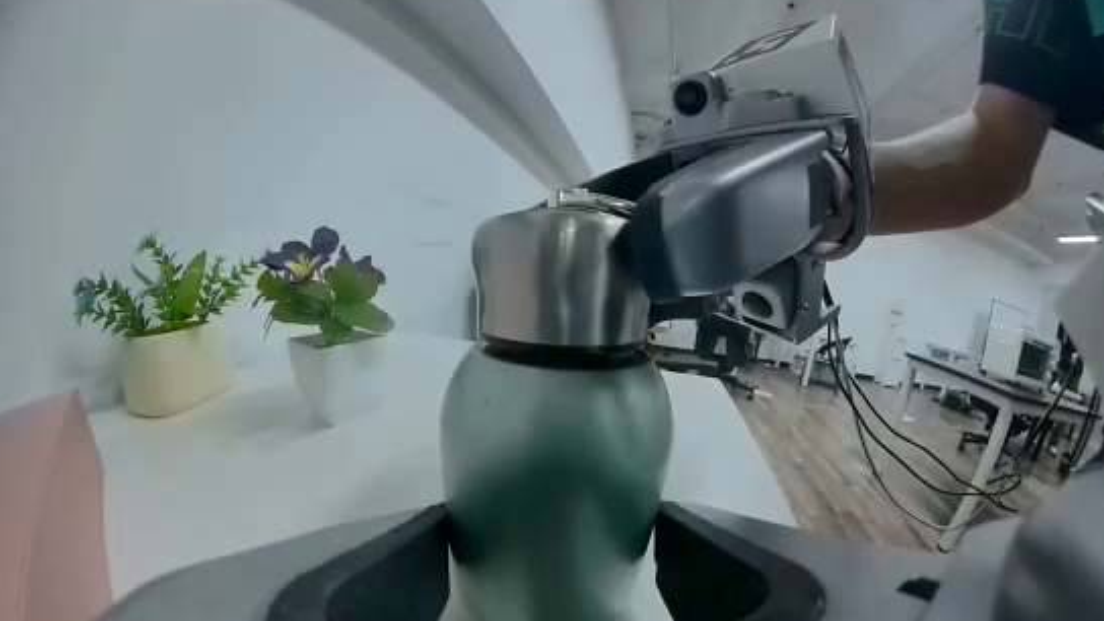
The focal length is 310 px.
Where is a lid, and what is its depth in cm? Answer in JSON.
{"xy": [557, 283], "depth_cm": 6.1}
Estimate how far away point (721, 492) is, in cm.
18.1
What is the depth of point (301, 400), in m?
0.258
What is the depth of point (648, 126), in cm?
365.1
